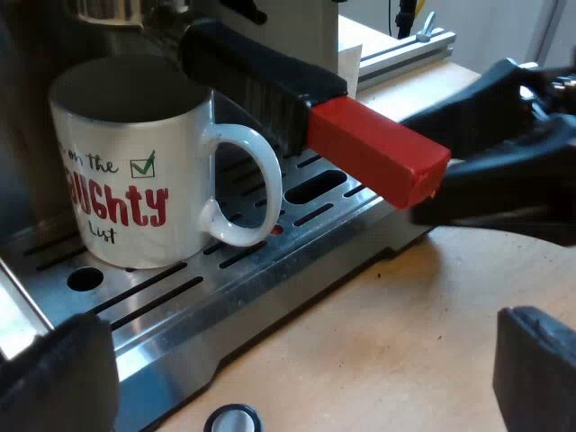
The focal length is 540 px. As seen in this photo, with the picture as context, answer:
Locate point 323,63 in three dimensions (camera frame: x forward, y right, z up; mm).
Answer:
(444, 23, 135)

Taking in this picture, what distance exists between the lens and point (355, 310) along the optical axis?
37.7cm

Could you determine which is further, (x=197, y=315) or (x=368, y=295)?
(x=368, y=295)

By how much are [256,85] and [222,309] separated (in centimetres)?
14.3

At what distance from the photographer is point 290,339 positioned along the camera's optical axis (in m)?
0.353

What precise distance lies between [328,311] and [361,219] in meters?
0.067

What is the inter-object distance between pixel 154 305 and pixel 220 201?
97 millimetres

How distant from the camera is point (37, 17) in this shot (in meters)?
0.273

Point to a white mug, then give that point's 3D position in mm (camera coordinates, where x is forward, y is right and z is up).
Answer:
(135, 171), at (270, -79, 29)

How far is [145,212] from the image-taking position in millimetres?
288

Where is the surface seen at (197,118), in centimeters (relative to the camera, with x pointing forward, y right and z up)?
(27.2, -4.9, 5.5)

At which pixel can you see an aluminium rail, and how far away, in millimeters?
[405,49], 671 millimeters

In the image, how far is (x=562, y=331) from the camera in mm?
101

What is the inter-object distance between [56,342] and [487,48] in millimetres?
1524

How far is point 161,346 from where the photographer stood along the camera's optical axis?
0.910 ft

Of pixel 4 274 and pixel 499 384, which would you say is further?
pixel 4 274

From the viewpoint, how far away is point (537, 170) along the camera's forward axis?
0.736ft

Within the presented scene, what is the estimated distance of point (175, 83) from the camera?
0.306 metres

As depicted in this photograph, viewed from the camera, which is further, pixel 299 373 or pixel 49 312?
pixel 299 373
